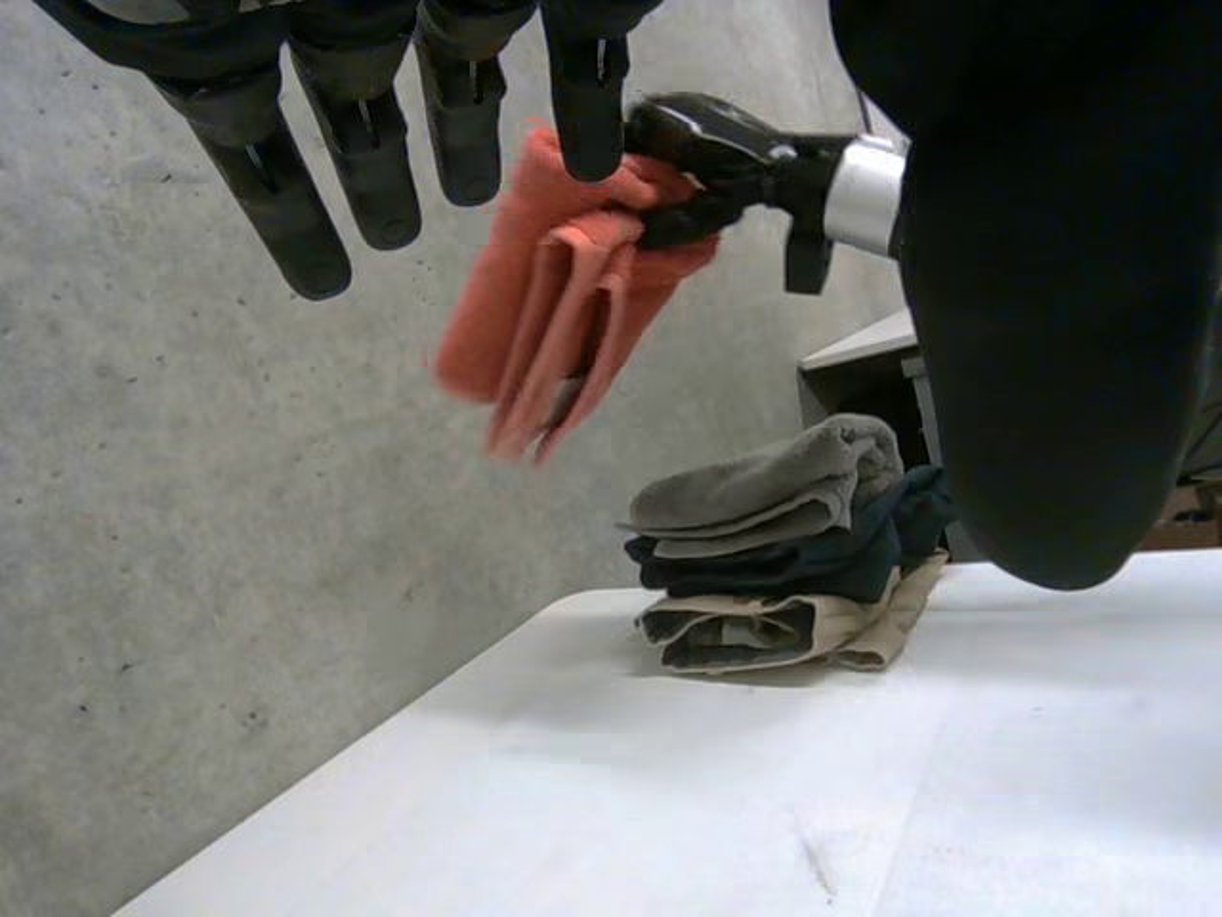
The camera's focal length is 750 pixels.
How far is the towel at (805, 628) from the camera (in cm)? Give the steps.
True span: about 22.4 cm
Edges: (662, 652), (922, 609)
Span in the image = sqrt((922 - 662)^2 + (652 - 609)^2) = 264 px
Depth = focal length * true span / span in the image = 750 * 22.4 / 264 = 63.6 cm
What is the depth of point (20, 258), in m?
0.580
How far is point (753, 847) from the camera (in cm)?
42.4
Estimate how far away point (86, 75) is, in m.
0.638
